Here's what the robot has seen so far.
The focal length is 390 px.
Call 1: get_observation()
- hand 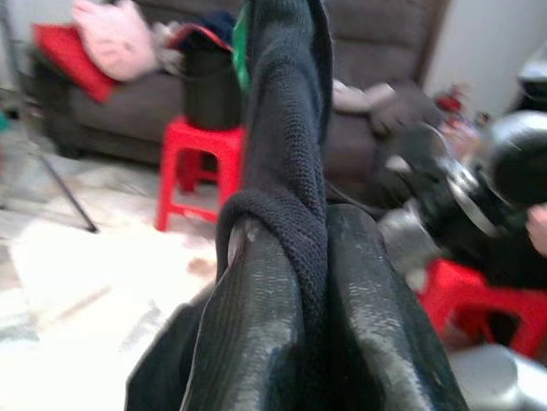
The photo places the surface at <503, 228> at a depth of 32.9 cm.
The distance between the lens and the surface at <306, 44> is 11.1 cm.
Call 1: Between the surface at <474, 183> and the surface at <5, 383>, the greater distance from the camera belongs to the surface at <5, 383>.
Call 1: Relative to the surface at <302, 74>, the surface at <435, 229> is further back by 26.6 cm.
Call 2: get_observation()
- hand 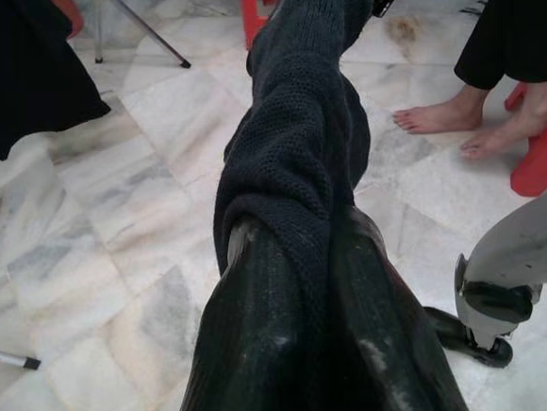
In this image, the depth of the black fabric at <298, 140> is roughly 8.1 cm.
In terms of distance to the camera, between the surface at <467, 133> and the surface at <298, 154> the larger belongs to the surface at <467, 133>.
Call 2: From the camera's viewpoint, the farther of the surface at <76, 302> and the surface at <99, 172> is the surface at <99, 172>.
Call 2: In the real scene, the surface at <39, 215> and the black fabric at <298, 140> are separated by 129.7 cm, point to point.
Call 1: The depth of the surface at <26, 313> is 110.5 cm.
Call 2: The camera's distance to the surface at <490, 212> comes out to 96.3 cm.
